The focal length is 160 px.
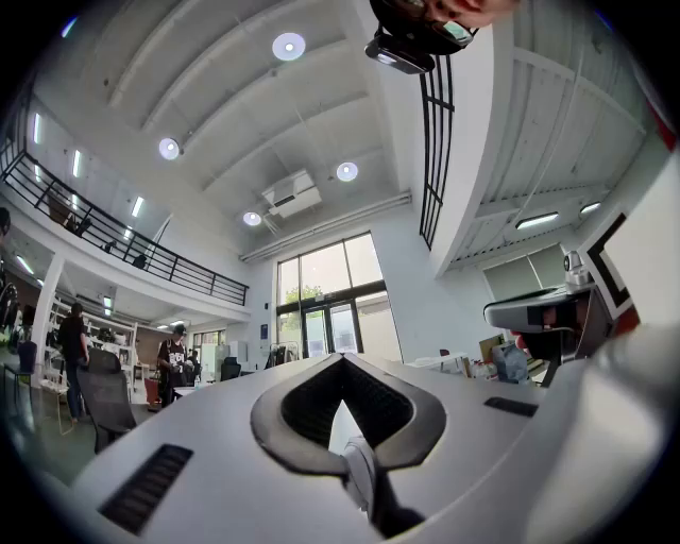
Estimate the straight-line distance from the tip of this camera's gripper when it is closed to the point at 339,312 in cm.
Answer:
469.3

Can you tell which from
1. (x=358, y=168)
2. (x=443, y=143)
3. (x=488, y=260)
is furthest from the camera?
(x=358, y=168)

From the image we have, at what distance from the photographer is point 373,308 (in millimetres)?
4425

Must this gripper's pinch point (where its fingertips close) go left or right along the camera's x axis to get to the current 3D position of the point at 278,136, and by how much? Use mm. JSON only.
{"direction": "left", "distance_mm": 1662}

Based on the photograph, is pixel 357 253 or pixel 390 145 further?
pixel 357 253

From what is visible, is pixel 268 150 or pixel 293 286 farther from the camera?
pixel 293 286

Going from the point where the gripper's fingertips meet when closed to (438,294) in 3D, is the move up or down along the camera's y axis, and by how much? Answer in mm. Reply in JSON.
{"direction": "down", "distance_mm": 480}

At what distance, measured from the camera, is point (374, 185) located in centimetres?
513.4

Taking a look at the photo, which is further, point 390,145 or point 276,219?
point 276,219

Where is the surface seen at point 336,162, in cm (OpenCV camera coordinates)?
(-10.6, -346.4, 438.4)

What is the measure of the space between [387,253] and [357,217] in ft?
4.902

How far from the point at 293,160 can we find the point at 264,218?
6.913 ft

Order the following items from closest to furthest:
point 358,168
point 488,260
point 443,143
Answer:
point 443,143
point 488,260
point 358,168

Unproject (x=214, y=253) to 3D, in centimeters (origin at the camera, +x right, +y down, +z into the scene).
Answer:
(-435.3, -70.4, 471.9)

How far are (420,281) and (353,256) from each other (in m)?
2.192

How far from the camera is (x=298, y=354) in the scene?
13.694 ft

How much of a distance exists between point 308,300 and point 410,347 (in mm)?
3269

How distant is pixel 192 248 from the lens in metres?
4.016

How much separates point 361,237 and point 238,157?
472.9cm

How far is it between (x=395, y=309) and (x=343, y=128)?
513.3 cm

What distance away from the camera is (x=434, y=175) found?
7.936 feet

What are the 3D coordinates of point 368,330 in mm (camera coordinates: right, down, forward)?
(784, 1587, 4251)

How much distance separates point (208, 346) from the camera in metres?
5.554

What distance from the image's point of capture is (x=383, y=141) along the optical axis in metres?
3.876

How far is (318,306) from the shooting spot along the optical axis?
4.916 metres

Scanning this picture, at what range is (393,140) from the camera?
9.958 feet

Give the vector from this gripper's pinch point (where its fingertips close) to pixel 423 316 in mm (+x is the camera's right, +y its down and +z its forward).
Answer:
(2042, 990, 3499)
